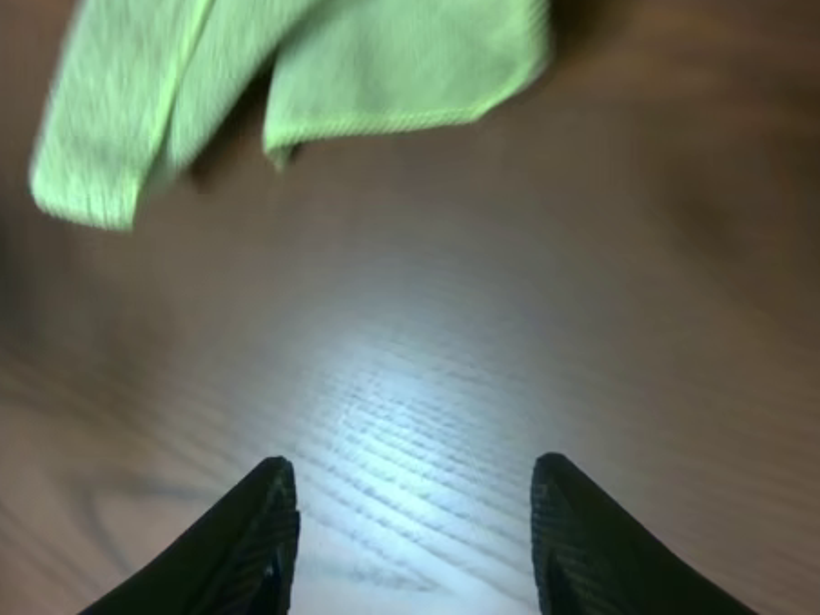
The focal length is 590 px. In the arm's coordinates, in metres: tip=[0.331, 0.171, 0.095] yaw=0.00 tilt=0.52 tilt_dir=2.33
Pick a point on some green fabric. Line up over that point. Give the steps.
Green fabric: pixel (405, 42)
Spot straight below the gripper: (526, 372)
Error right in the image ≈ -0.041 m
Error up in the image ≈ 0.110 m
Image right, in the arm's axes = (cos(yaw), sin(yaw)) = (cos(0.00), sin(0.00)) = (1.000, 0.000)
Image up, in the arm's axes = (-sin(yaw), cos(yaw)) = (0.000, 1.000)
Move = error right × image right + error up × image up = -0.041 × (1.000, 0.000) + 0.110 × (0.000, 1.000) = (-0.041, 0.110) m
Target = tip + move = (0.331, 0.171) + (-0.041, 0.110) = (0.290, 0.281) m
Length of the move = √((-0.041)² + 0.110²) = 0.117 m
Lined up before moving (within 0.02 m)? 0.117 ≥ 0.02, so no
